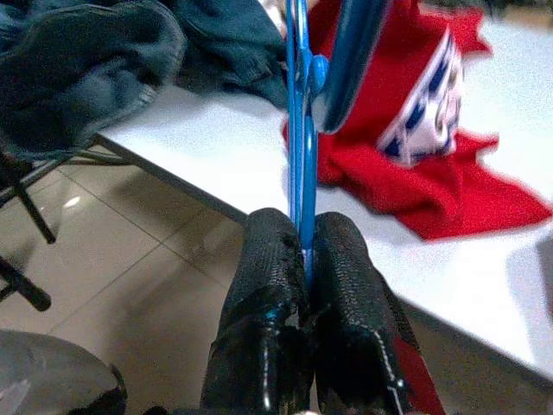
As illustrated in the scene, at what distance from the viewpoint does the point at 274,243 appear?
2.81 inches

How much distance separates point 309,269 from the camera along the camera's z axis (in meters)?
0.078

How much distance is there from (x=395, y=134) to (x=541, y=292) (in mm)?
142

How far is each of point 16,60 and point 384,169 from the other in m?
0.338

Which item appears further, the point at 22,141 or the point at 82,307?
the point at 82,307

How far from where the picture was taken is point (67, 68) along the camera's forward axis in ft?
1.127

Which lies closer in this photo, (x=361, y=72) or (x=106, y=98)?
(x=361, y=72)

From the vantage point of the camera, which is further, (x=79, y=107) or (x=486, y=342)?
(x=79, y=107)

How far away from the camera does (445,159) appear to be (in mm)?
278

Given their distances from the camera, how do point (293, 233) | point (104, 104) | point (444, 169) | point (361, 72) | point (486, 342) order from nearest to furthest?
point (361, 72) < point (293, 233) < point (486, 342) < point (444, 169) < point (104, 104)

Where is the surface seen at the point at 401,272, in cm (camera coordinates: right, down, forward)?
(8.3, 4.4, 22.8)

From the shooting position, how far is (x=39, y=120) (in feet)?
1.095

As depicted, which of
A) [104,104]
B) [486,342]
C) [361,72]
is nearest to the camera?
[361,72]

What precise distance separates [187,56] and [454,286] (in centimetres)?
34.6

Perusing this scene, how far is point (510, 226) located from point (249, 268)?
26.0 centimetres

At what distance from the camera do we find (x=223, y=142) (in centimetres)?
32.6

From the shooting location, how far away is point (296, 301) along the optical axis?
0.199ft

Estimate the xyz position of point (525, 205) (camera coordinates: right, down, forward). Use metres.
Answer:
(0.190, 0.000, 0.262)

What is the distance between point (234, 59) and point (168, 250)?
0.845m

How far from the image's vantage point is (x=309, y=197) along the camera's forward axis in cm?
8.3

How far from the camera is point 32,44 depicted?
1.059ft

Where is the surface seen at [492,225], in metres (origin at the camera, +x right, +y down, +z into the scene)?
(0.159, 0.015, 0.254)

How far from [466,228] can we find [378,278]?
0.705ft
